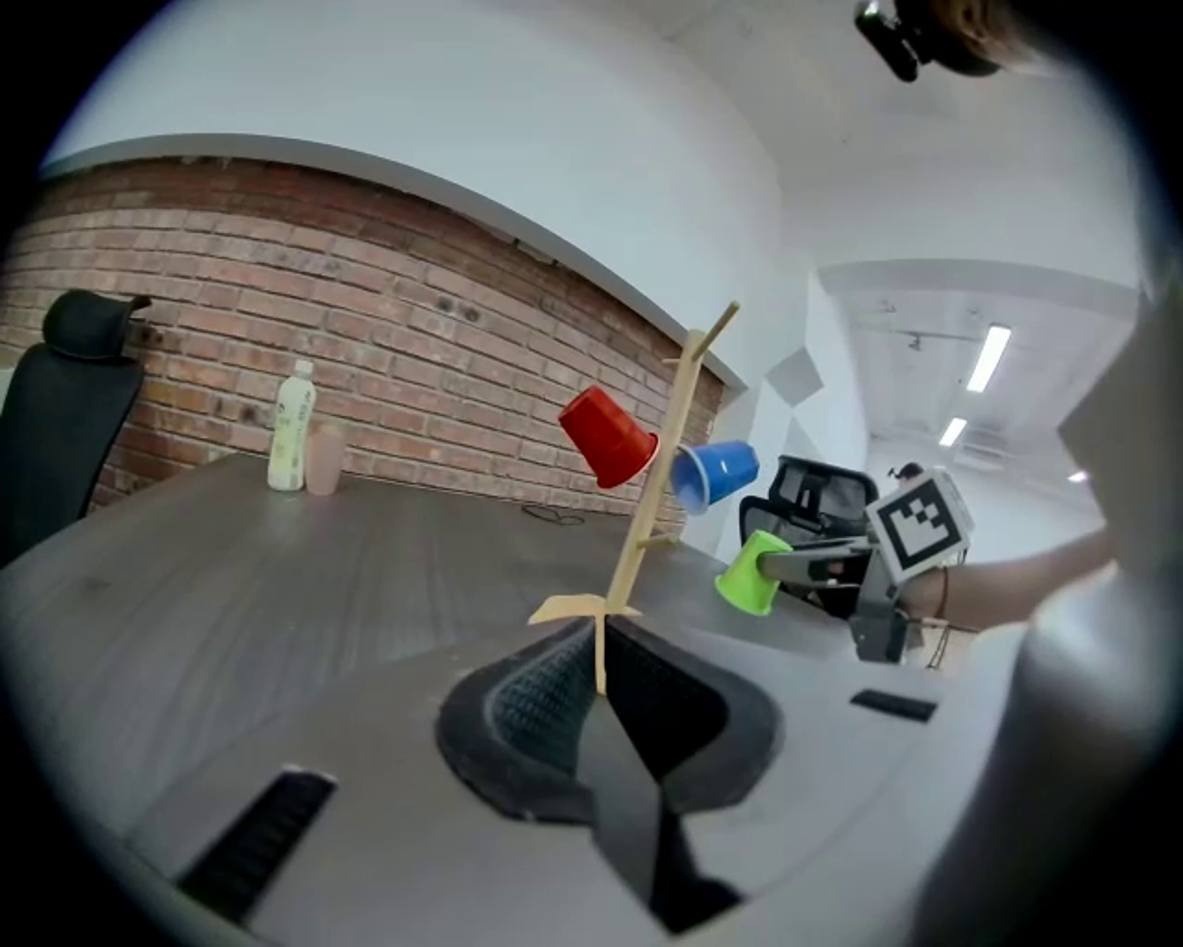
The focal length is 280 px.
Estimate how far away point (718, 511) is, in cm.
113.4
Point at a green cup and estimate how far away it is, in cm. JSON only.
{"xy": [745, 590], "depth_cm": 26.2}
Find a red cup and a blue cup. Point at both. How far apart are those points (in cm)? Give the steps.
Red cup: at (618, 448), depth ~ 23.3 cm
Blue cup: at (705, 474), depth ~ 23.6 cm
Gap in the image plane ~ 8.1 cm
Depth gap = 23.6 - 23.3 = 0.3 cm
Distance = sqrt(gap in the image plane**2 + depth gap**2) = sqrt(8.1**2 + 0.3**2) = 8.1 cm
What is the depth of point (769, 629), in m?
0.387
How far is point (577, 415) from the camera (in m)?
0.226
